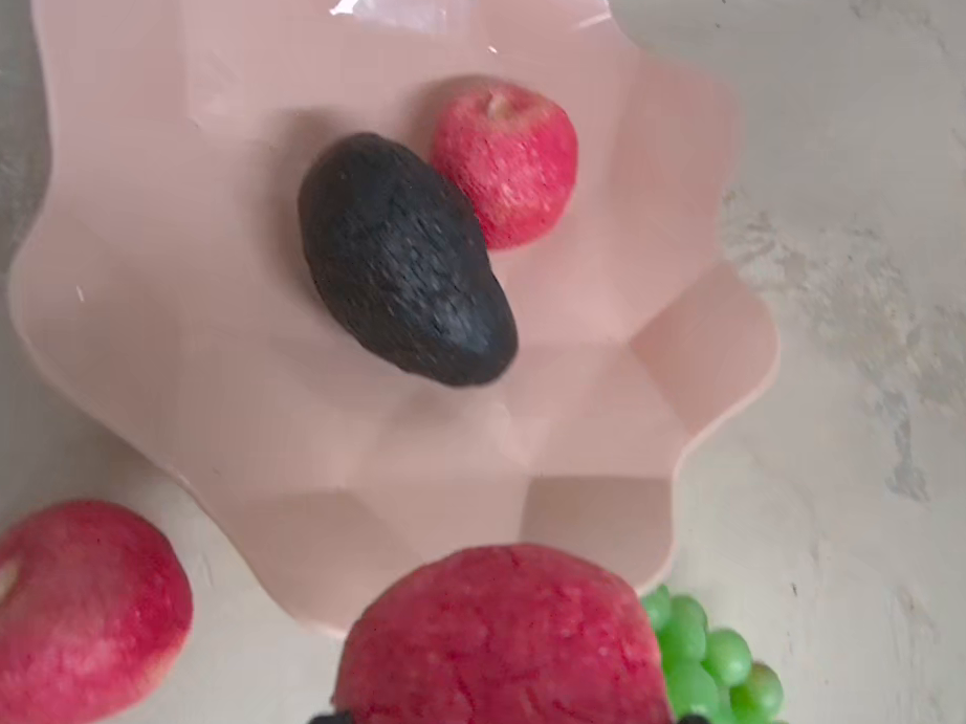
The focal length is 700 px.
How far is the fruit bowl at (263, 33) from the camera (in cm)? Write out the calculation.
Real size ≈ 24.4 cm
Edges: (12, 268), (735, 158)
Apparent size = √((735 − 12)² + (268 − 158)²) = 731 px
Depth = focal length × real size / apparent size = 700 × 24.4 / 731 = 23.4 cm
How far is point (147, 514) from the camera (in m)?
0.22
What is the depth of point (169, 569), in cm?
18.6
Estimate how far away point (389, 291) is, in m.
0.22
